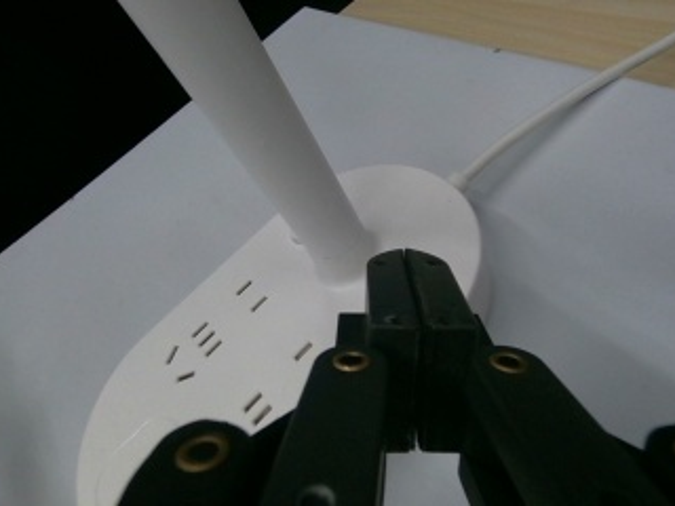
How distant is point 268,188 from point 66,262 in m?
0.244

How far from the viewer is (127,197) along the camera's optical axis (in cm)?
33.6

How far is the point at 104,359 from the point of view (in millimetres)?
247

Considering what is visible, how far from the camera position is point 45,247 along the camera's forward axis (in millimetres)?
340

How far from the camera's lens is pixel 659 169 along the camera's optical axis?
7.28 inches

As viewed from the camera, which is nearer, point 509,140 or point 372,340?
point 372,340

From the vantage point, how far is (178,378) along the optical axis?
18.0 cm

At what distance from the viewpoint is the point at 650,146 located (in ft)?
0.631

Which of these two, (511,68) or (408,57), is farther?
(408,57)

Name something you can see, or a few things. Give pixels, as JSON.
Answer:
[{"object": "white cord", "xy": [581, 93]}]

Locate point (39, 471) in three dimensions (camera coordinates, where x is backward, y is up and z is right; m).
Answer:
(-0.221, -0.103, -0.141)

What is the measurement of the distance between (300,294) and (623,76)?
20.0 cm

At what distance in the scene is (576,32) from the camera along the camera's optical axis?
0.278 metres

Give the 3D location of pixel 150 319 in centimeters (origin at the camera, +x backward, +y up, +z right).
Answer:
(-25.2, -3.6, -10.1)

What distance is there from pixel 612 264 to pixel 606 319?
0.024 meters

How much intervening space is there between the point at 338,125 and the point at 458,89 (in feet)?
0.249

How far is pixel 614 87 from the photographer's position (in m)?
0.219

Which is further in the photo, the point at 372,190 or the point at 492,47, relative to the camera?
the point at 492,47
